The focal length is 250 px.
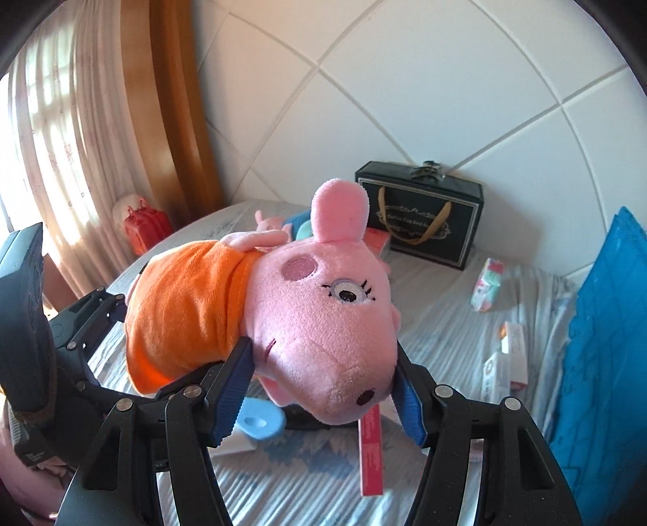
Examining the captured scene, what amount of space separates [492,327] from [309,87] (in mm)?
736

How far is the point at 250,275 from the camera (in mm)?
110

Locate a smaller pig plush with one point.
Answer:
(268, 225)

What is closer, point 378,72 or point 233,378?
point 233,378

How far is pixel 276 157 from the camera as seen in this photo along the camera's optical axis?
2.422 feet

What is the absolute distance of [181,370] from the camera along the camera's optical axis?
10.6 centimetres

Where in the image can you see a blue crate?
(607, 344)

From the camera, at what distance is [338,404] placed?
80 millimetres

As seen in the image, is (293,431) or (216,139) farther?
(216,139)

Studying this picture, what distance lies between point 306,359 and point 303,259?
1.76 inches

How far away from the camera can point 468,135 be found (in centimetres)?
44.4

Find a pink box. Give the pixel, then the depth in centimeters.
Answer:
[372, 452], 23.6 centimeters

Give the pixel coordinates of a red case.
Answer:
(146, 226)

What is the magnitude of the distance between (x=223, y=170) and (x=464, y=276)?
0.912 m

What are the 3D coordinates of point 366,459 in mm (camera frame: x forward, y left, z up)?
(231, -55, -214)

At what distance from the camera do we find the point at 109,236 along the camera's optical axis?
3.592 feet

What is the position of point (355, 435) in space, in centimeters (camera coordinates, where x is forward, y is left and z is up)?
(29.1, -4.9, -21.8)

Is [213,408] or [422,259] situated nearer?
[213,408]

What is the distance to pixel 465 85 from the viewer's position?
36.6 cm

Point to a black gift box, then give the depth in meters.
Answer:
[420,214], 0.509 meters

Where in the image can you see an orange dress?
[192, 307]

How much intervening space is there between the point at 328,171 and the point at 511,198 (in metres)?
0.525

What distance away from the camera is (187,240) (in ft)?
2.377
